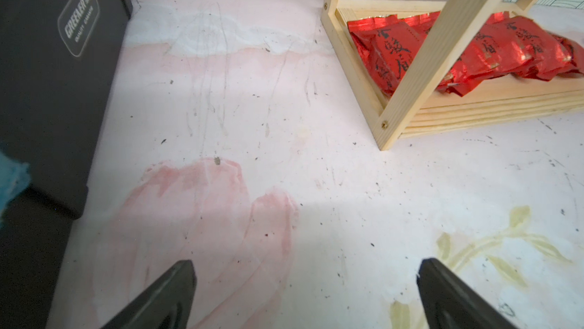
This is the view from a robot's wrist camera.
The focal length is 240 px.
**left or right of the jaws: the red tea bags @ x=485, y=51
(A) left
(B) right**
B

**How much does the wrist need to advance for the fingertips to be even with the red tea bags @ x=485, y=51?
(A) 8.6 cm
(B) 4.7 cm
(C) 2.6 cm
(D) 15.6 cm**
D

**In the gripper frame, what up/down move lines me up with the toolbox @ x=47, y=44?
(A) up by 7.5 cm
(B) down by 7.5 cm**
A

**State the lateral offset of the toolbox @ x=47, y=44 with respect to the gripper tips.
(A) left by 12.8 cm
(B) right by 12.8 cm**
A

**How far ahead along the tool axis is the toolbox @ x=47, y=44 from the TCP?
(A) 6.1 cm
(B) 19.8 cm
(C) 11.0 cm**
A

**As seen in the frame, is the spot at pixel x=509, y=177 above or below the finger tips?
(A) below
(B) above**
B

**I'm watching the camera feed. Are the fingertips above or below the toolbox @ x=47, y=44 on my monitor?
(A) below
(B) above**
A

